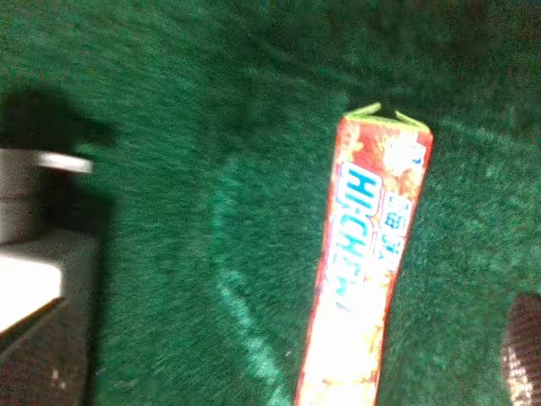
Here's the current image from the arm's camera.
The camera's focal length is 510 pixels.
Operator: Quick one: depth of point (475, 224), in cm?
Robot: approximately 19.1cm
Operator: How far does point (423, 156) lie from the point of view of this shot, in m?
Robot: approximately 0.173m
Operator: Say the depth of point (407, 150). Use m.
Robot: approximately 0.172m
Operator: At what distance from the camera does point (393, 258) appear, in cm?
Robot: approximately 18.4cm
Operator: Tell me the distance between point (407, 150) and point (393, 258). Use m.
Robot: approximately 0.039m
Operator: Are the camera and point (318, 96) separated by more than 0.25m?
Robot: no
